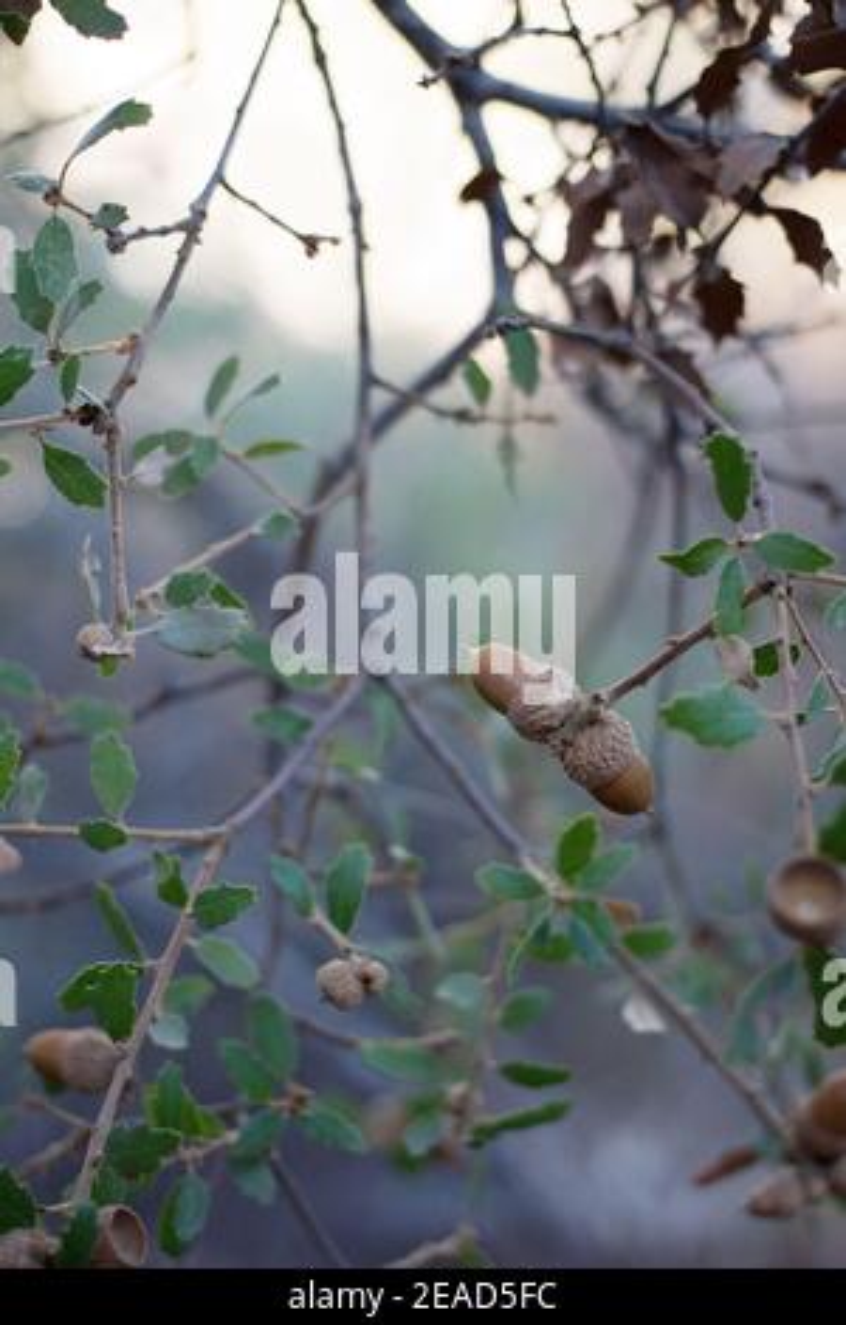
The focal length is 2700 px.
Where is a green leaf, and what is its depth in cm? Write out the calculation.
Location: (714, 717)
Edges: (661, 709), (762, 723)
Size in the image = sqrt((762 - 661)^2 + (723 - 709)^2) = 102 px
True size ≈ 2.0 cm
Depth = focal length * true size / size in the image = 2700 * 2.0 / 102 = 52.9 cm
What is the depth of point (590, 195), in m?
0.699
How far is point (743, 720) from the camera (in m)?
0.526
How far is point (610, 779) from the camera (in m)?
0.546
